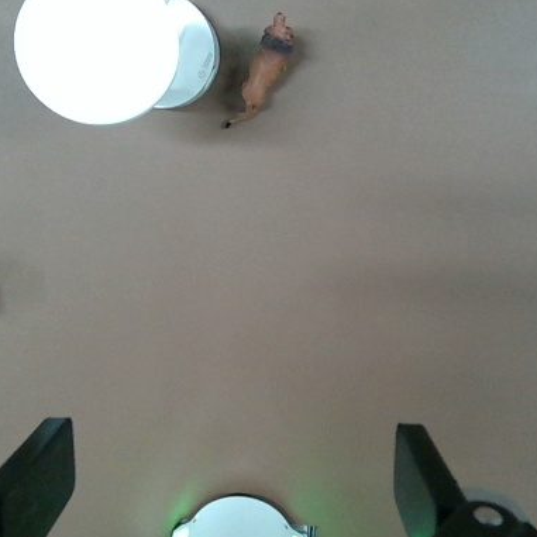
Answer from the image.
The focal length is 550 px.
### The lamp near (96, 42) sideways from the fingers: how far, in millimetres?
115 to the left

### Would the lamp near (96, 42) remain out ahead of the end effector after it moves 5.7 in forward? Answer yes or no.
yes

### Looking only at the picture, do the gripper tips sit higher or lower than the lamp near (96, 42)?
lower

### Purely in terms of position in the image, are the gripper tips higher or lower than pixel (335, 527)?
higher

